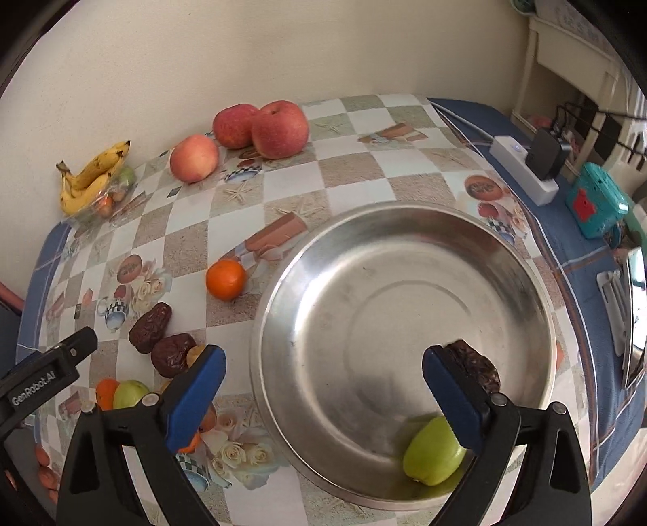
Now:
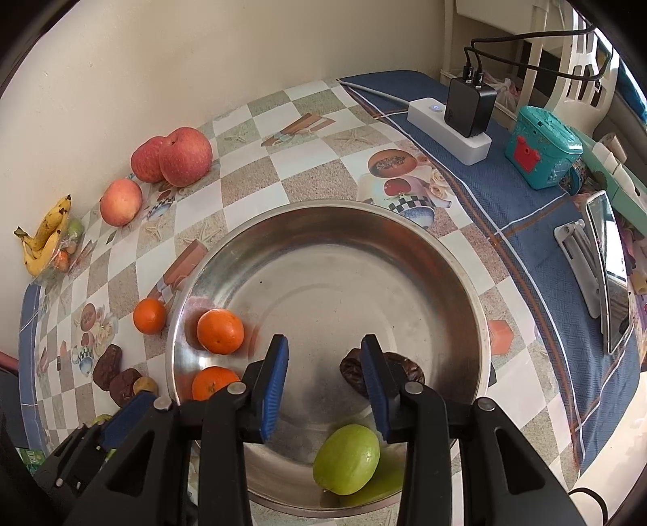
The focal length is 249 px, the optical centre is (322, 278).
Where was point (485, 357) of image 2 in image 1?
[552, 368]
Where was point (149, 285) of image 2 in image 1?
[224, 247]
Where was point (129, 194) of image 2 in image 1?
[208, 152]
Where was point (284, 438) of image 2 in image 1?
[368, 429]
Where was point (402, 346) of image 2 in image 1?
[485, 348]
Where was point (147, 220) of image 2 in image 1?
[225, 183]
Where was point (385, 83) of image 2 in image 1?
[467, 112]
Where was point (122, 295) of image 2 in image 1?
[183, 252]
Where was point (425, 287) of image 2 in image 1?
[509, 300]
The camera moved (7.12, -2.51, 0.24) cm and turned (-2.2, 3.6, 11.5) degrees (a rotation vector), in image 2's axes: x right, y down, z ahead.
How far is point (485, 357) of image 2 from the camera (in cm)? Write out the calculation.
Match in image 1: (552, 368)
Lens distortion: too large to triangulate
Depth ≈ 12.6 cm
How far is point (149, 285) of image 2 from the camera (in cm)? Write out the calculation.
Match in image 1: (224, 247)
Lens distortion: too large to triangulate
Depth ≈ 22.3 cm
